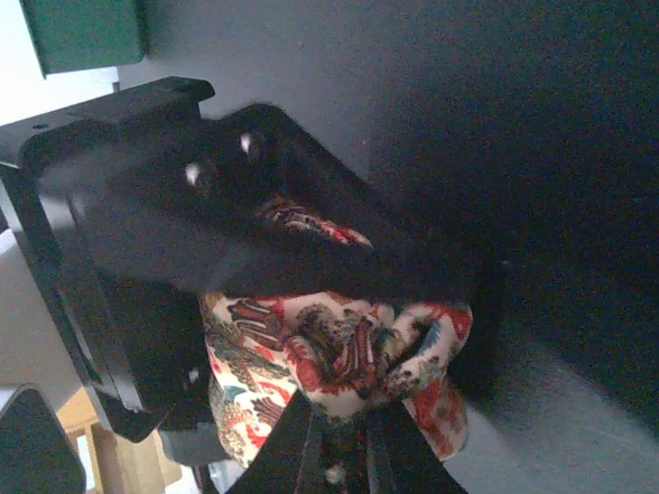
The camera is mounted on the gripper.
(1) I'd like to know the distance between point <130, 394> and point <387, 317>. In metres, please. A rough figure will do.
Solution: ~0.07 m
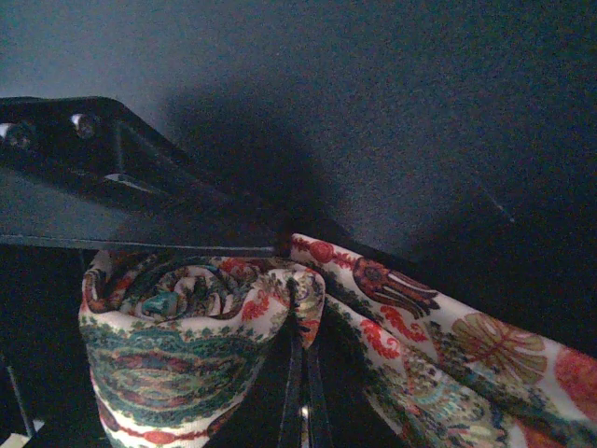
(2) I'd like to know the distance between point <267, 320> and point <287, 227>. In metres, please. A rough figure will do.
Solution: ~0.02 m
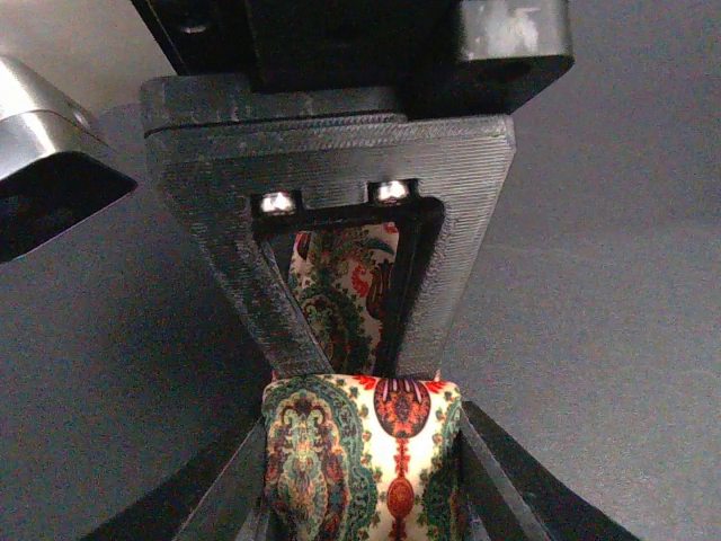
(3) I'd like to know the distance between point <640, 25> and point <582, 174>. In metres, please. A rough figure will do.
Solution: ~0.14 m
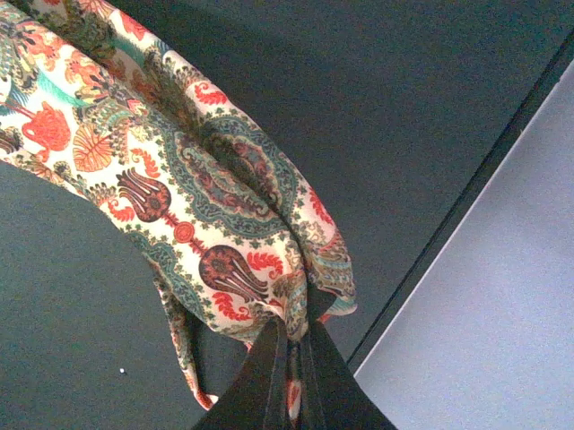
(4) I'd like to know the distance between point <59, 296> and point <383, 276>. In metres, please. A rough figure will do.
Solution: ~0.17 m
